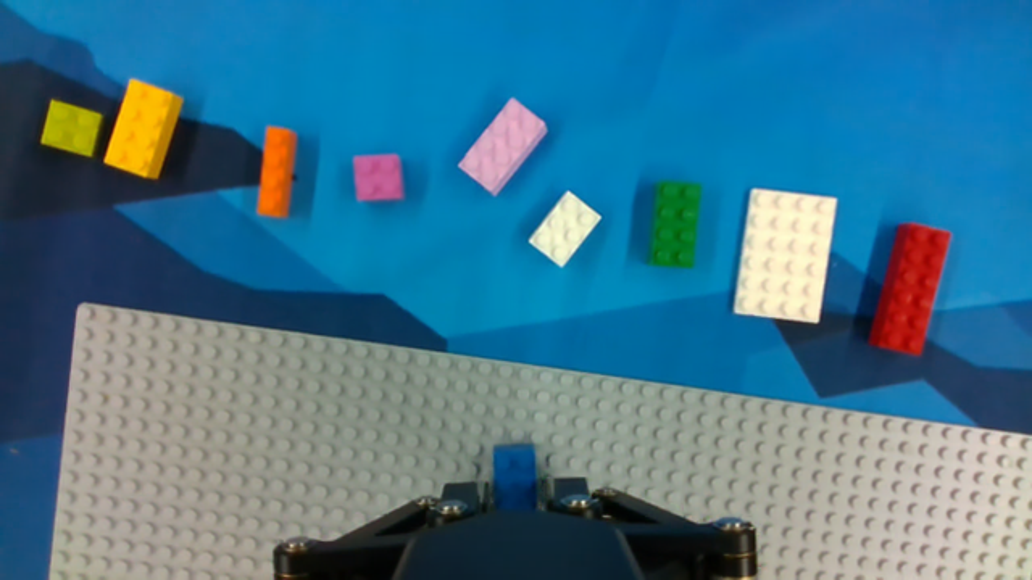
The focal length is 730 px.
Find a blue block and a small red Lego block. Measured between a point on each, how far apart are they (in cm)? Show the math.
Blue block: pixel (513, 456), depth ~ 27.7 cm
Small red Lego block: pixel (923, 242), depth ~ 27.7 cm
Difference across the image ~ 17.5 cm
Depth difference = 27.7 - 27.7 = 0.0 cm
Total distance = sqrt(difference across the image**2 + depth difference**2) = sqrt(17.5**2 + 0.0**2) = 17.5 cm
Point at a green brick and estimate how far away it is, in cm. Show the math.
Position in the image: (679, 195)
Opposite edges: (671, 265), (679, 184)
Span in pixels = sqrt((679 - 671)**2 + (265 - 184)**2) = 81 px
Physical span ~ 3.0 cm
Depth = focal length * physical span / span in pixels = 730 * 3.0 / 81 = 27.0 cm
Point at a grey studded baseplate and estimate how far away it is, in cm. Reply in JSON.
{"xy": [255, 435], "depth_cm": 28.4}
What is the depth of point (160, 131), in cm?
26.7
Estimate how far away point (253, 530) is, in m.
0.285
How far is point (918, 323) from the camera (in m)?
0.277
